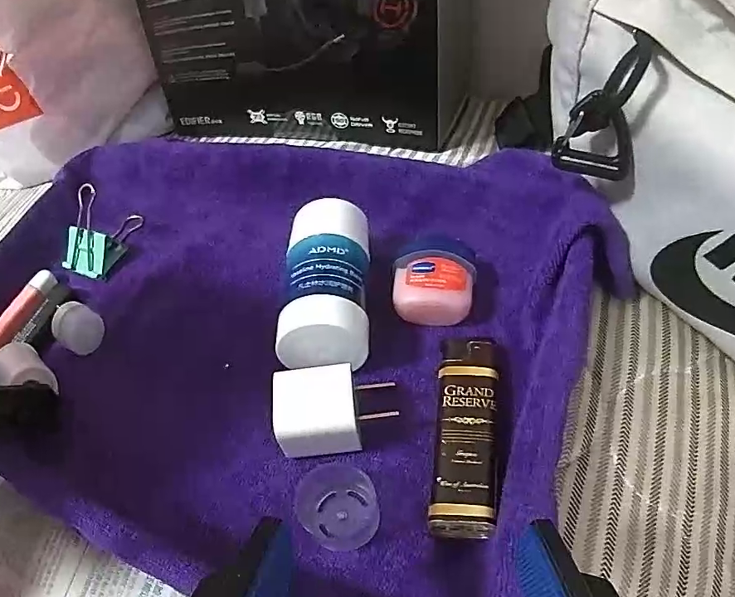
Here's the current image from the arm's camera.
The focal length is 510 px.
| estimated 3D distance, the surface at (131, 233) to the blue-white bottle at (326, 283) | 17.0 centimetres |
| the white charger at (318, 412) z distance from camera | 16.7 centimetres |
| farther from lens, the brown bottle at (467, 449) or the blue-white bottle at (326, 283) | The blue-white bottle |
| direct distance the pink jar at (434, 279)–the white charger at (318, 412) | 7.7 centimetres |
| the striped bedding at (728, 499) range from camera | 15.4 centimetres |
